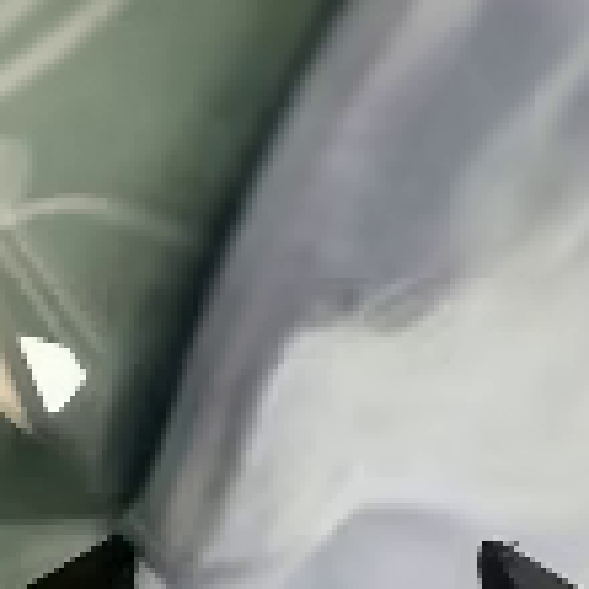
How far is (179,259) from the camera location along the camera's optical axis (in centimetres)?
14.9

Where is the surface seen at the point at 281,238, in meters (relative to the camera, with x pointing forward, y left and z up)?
(0.157, 0.002, 0.007)

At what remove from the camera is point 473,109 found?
164mm

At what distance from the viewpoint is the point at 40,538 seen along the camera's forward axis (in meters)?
0.166

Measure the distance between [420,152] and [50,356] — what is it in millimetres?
52

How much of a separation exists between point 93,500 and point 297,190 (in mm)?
50

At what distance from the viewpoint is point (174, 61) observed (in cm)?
13.0

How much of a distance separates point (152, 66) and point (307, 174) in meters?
0.029

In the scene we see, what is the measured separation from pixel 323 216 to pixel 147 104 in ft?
0.113

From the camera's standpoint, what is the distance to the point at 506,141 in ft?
0.565

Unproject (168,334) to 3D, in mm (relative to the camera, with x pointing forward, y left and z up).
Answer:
(156, 15, -5)

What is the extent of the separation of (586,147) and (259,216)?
5.7 centimetres

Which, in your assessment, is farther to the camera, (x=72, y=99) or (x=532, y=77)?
(x=532, y=77)

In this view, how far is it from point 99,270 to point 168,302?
1.2 centimetres

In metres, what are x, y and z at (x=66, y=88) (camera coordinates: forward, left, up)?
(0.125, 0.022, 0.020)

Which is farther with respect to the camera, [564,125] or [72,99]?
[564,125]

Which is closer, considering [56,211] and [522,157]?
[56,211]

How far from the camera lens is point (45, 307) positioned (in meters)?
0.142

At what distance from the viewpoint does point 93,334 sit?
0.149 metres

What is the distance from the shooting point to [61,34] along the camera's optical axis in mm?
121

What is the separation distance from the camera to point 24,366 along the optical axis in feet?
0.477
